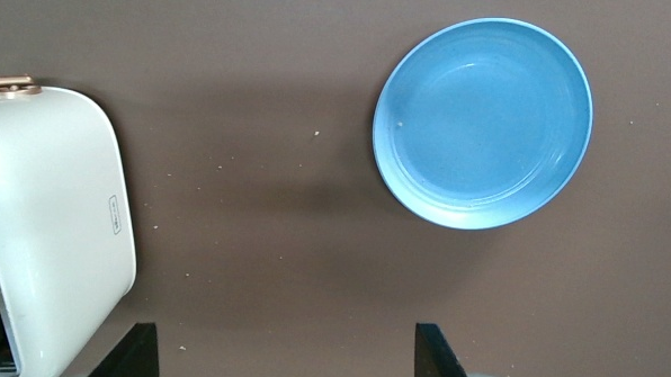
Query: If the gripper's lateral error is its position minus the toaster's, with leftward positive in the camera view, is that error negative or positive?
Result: negative
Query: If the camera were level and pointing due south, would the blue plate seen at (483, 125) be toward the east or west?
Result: west
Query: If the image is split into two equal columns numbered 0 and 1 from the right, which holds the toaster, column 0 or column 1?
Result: column 1
